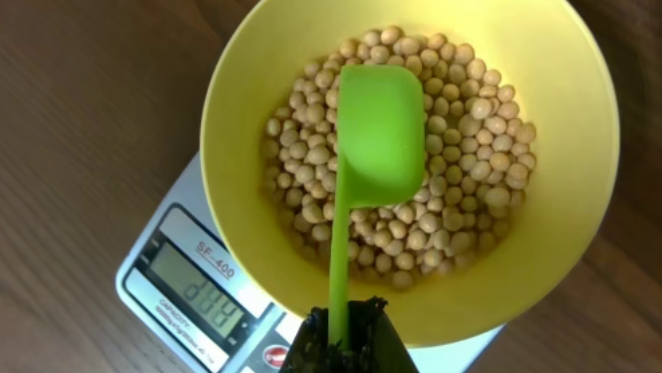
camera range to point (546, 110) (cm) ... 13.8
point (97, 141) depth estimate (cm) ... 23.9
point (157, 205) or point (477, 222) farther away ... point (157, 205)
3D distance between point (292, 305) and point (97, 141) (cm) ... 17.1
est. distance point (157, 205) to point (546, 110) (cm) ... 18.8
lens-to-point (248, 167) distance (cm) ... 15.3
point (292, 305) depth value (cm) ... 12.9
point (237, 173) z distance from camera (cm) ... 14.8
